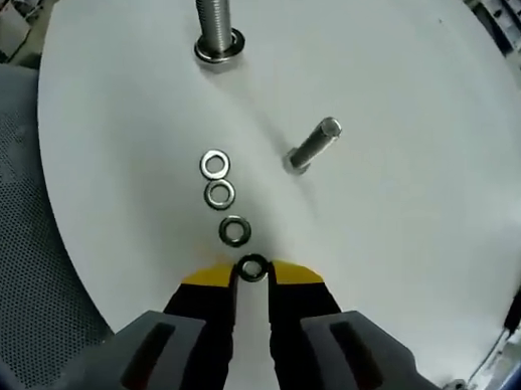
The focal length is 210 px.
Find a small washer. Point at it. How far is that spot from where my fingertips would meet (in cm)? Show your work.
Where the fingertips would meet: at (259, 257), depth: about 12.8 cm
Small washer: at (213, 175), depth: about 13.4 cm
Forward = object depth - fingertip depth = 13.4 - 12.8 = 0.6 cm
Right of the fingertips: about -2.9 cm
Down from the fingertips: about -5.2 cm
Distance = sqrt(forward^2 + right^2 + down^2) = sqrt(0.6^2 + (-2.9)^2 + (-5.2)^2) = 6.0 cm
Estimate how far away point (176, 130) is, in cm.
14.1
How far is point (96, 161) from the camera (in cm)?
13.8
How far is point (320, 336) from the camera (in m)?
0.050
